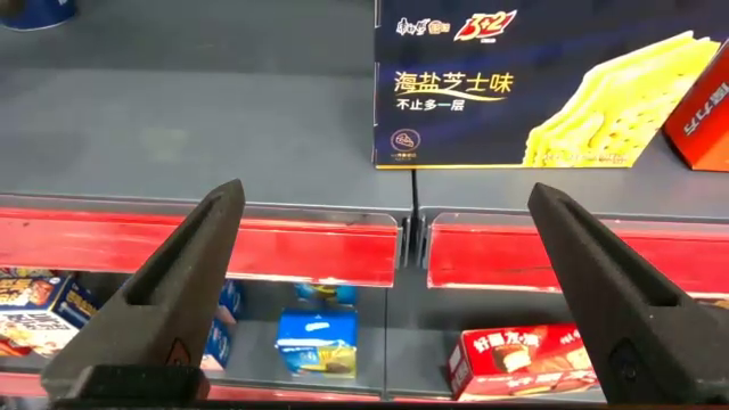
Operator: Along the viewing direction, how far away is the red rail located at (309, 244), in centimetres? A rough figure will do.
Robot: About 21 cm.
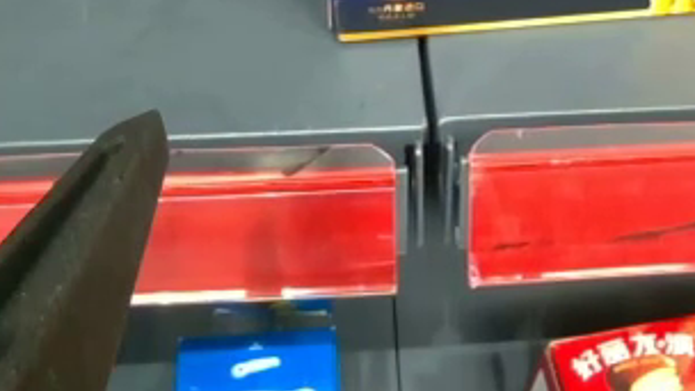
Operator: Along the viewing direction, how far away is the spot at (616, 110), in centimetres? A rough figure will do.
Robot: About 19 cm.
